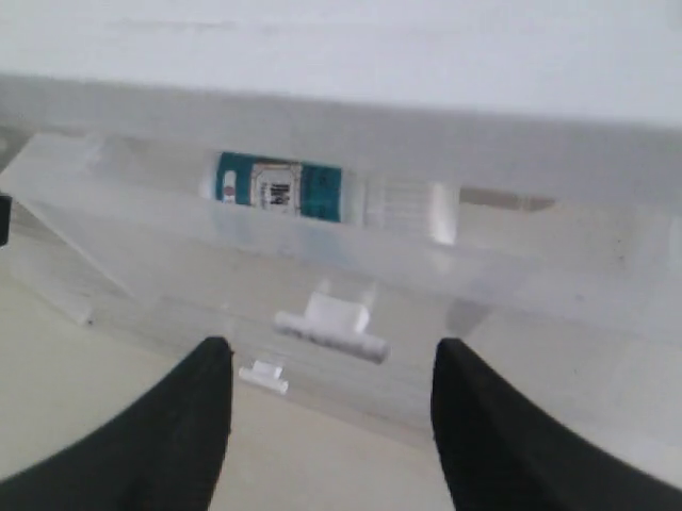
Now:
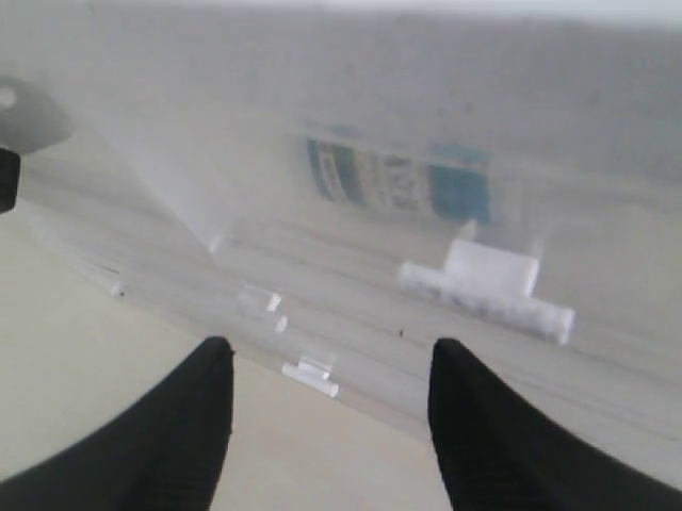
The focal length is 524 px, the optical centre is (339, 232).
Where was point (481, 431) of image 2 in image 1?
on the gripper
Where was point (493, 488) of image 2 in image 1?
on the gripper
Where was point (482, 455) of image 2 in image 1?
on the gripper
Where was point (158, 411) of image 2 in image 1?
on the gripper
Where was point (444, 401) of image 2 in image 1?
on the gripper
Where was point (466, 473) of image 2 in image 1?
on the gripper
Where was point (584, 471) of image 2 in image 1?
on the gripper
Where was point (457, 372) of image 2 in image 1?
on the gripper
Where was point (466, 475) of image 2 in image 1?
on the gripper
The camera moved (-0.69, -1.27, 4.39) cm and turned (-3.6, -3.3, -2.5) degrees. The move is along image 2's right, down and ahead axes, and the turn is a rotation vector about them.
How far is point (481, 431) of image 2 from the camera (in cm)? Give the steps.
Same point in image 1: it moves with the camera, so can't triangulate
Depth by eye: about 8.8 cm
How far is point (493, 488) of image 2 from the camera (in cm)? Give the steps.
Same point in image 1: it moves with the camera, so can't triangulate
Depth by eye: about 8.1 cm
